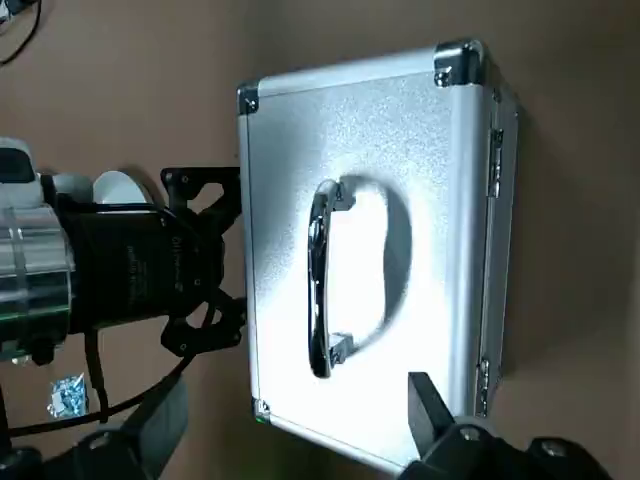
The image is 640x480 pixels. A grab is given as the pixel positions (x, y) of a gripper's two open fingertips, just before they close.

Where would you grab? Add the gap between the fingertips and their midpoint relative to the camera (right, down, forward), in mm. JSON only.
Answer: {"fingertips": [[305, 268], [382, 278]], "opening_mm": 47, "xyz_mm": [12, 18, 215]}

